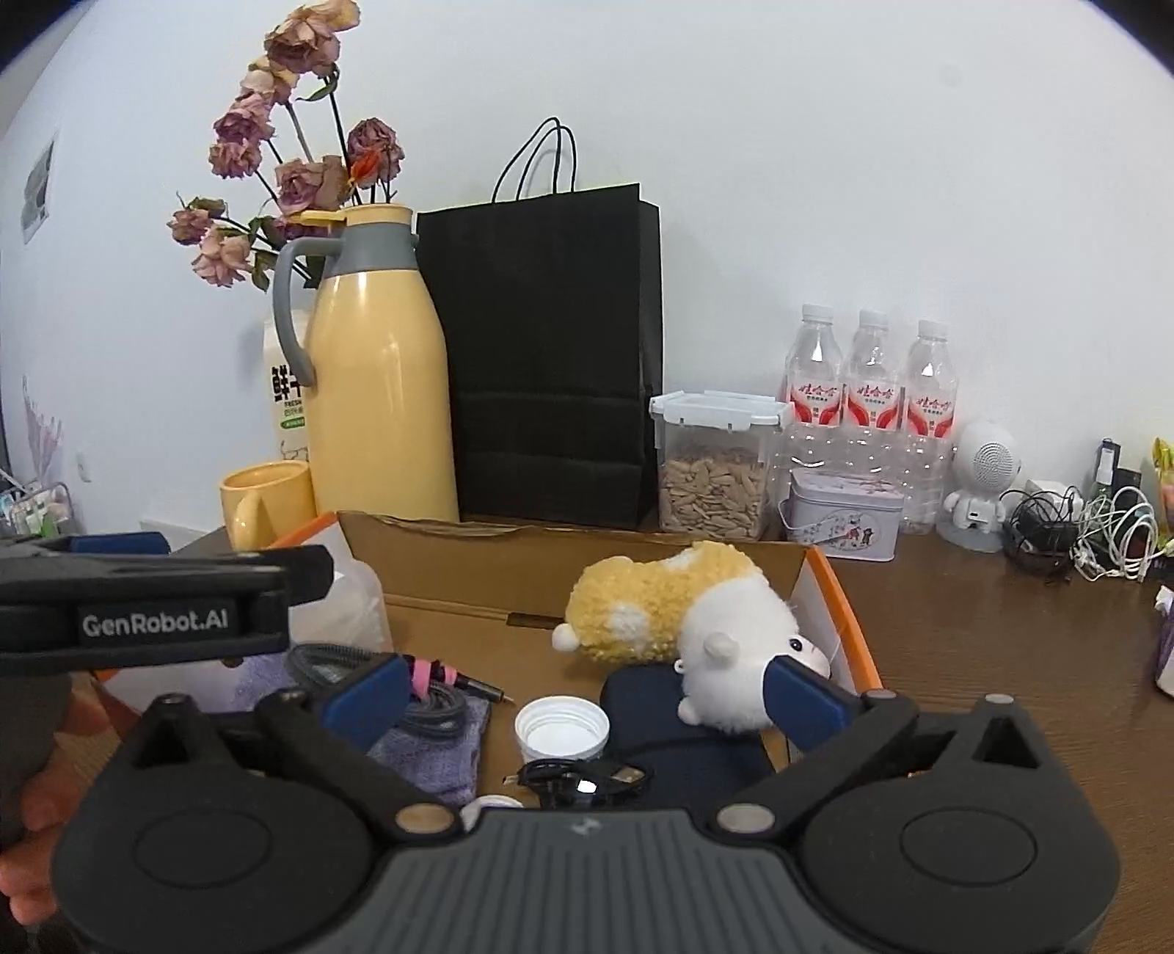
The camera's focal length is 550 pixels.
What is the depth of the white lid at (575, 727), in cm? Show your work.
True span ≈ 4.1 cm
Edges: (514, 731), (610, 725)
Span in pixels = √((610 - 514)² + (731 - 725)²) = 96 px
Depth = focal length × true span / span in pixels = 550 × 4.1 / 96 = 23.5 cm
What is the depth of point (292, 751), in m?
0.068
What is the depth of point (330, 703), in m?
0.091
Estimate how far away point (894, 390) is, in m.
0.469
